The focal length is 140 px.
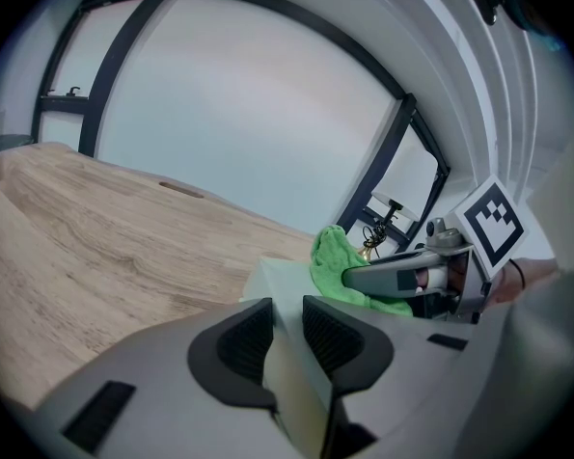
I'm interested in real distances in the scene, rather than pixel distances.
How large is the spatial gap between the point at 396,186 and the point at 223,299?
42.2 centimetres

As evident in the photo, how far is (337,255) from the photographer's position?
0.527 ft

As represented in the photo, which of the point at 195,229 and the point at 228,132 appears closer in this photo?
the point at 195,229

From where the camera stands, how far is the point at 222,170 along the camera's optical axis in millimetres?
653

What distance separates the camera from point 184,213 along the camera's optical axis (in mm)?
237

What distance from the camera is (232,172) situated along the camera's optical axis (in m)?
0.669

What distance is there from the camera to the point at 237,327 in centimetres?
6.5

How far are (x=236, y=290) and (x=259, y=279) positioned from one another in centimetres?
4.8

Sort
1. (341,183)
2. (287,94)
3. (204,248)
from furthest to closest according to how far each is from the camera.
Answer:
1. (341,183)
2. (287,94)
3. (204,248)

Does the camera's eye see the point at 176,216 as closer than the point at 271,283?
No

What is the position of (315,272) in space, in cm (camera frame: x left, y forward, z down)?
(-3.1, 15.2, 4.6)

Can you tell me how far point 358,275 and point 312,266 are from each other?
51mm

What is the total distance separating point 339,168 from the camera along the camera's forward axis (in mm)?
781

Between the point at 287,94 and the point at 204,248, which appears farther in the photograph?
the point at 287,94

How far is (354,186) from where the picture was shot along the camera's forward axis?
853 mm

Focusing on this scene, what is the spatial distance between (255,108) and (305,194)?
0.513 m

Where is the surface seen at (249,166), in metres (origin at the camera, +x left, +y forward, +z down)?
(0.187, 0.676, -0.315)

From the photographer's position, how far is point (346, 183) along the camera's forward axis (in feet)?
2.744

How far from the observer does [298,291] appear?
0.438 ft

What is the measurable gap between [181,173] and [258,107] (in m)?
0.489

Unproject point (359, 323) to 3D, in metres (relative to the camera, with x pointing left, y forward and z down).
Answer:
(-0.039, 0.066, 0.051)

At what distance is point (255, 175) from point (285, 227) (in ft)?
1.390

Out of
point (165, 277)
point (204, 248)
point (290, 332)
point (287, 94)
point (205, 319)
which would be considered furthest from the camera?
point (287, 94)
